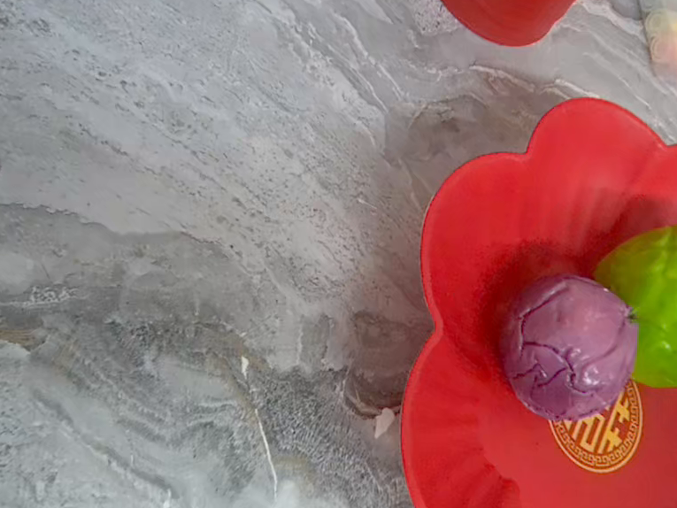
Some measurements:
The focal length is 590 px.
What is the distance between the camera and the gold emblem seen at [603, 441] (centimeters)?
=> I'd estimate 27.6 centimeters.
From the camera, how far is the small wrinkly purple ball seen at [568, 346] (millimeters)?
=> 227 millimeters.
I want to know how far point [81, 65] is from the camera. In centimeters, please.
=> The camera is 25.7 centimeters from point [81, 65].
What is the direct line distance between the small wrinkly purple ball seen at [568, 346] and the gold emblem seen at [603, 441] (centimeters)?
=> 8.1 centimeters or so.
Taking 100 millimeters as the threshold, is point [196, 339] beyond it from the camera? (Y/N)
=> Y.
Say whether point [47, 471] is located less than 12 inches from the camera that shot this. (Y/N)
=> Y.
